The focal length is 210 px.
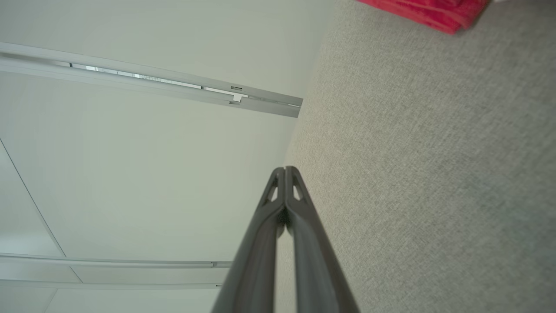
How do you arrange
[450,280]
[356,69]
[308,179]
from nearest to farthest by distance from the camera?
1. [450,280]
2. [356,69]
3. [308,179]

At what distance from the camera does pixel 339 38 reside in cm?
29.2

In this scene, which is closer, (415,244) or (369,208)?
(415,244)

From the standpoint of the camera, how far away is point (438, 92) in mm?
138

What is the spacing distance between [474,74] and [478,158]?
48 mm

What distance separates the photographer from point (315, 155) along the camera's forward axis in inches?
11.89

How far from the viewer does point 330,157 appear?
26.0cm

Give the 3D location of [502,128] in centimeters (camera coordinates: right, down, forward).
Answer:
(11.4, -1.4, 10.3)

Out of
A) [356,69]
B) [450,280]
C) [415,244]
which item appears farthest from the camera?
[356,69]

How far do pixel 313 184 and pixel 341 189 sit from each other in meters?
0.068

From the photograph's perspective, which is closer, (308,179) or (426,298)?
(426,298)

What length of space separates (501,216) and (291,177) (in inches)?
4.16

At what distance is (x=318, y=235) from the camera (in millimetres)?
66

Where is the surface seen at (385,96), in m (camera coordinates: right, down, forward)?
(0.093, -0.051, 0.184)

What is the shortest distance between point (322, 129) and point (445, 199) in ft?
0.592

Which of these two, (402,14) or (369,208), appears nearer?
(402,14)

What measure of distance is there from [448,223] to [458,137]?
5.1 centimetres

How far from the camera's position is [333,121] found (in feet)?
0.868

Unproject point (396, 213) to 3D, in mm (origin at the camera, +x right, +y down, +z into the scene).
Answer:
(89, 43, 159)

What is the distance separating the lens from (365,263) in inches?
7.16

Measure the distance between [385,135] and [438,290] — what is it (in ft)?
0.366

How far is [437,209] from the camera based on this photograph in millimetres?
130

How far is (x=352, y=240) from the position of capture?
0.201 meters
